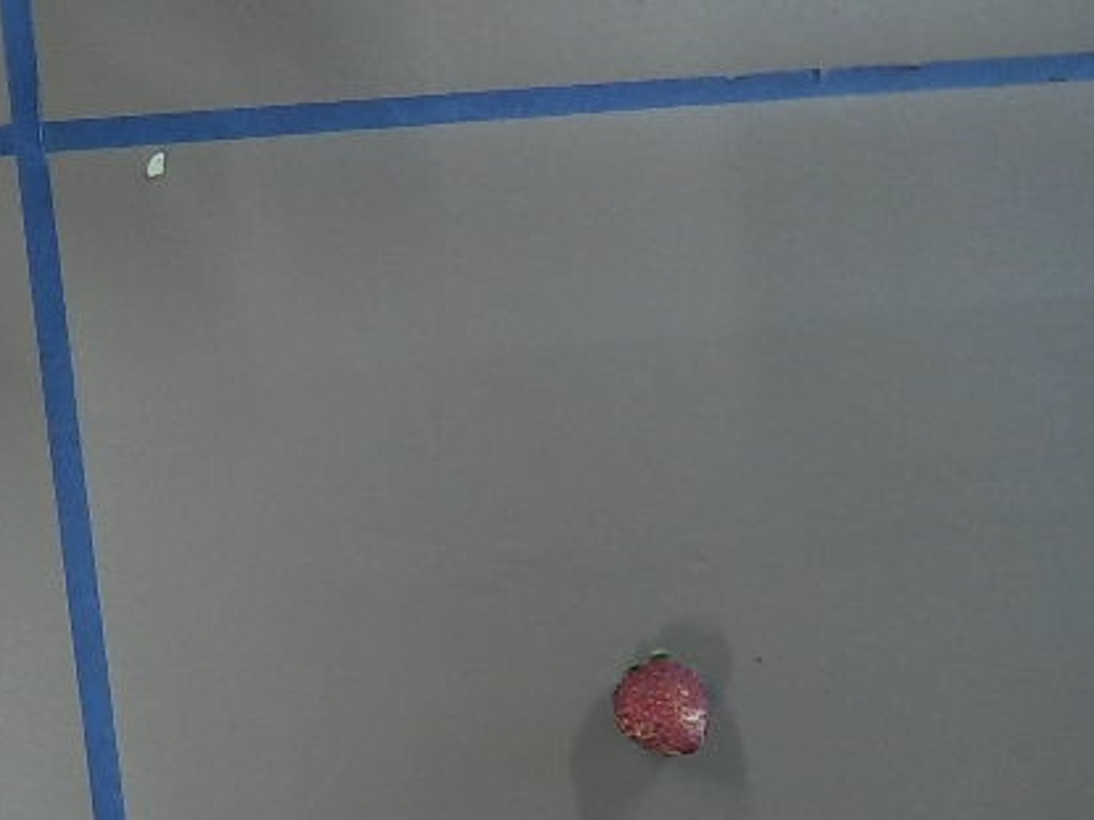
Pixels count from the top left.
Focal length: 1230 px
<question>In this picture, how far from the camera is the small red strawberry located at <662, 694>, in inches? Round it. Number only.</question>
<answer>15</answer>
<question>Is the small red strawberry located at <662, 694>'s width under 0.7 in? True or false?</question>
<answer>False</answer>
